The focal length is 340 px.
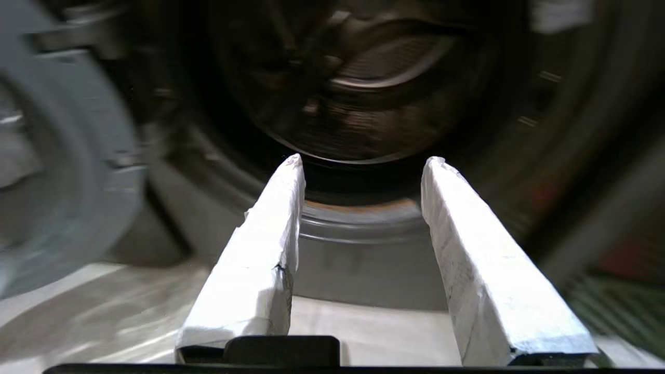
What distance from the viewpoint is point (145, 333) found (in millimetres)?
793

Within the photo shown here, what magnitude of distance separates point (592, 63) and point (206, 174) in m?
0.496

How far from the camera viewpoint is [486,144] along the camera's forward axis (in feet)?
1.486

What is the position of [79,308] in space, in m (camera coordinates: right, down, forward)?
(-0.614, 0.296, 0.847)

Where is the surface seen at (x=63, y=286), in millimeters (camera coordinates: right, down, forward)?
(-684, 253, 885)

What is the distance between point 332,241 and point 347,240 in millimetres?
25

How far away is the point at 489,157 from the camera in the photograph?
0.453 meters

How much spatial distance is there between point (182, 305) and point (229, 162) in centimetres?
48.6

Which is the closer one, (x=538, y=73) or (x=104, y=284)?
(x=538, y=73)

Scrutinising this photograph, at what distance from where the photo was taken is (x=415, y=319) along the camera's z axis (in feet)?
2.517

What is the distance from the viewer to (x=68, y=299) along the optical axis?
34.09 inches

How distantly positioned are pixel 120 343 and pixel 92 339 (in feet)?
0.235

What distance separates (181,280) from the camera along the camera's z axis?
0.871 meters

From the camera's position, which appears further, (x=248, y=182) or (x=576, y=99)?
(x=248, y=182)

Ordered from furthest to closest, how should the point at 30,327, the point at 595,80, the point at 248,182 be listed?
the point at 30,327, the point at 248,182, the point at 595,80

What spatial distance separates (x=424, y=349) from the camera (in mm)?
722

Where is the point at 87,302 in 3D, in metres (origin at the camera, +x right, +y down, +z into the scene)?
(-0.601, 0.283, 0.855)

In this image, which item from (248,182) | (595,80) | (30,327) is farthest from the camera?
(30,327)

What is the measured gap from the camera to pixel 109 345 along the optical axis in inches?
30.90

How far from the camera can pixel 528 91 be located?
38.7cm

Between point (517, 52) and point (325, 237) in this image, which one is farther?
point (325, 237)

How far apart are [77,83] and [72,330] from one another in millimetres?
711

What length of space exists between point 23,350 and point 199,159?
28.33 inches
